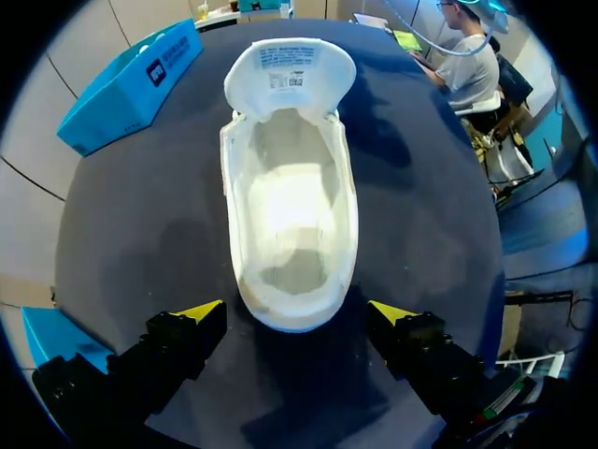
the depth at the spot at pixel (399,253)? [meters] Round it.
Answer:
Somewhere near 0.20 m.
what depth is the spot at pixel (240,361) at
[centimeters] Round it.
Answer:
It's about 17 cm away.
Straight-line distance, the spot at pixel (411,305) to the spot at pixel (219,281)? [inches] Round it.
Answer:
I'd say 9 in.
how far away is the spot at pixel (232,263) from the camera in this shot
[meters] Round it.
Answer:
0.20 m from the camera.
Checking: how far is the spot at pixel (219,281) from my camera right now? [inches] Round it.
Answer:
The camera is 8 in from the spot at pixel (219,281).
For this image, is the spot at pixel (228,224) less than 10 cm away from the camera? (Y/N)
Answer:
N
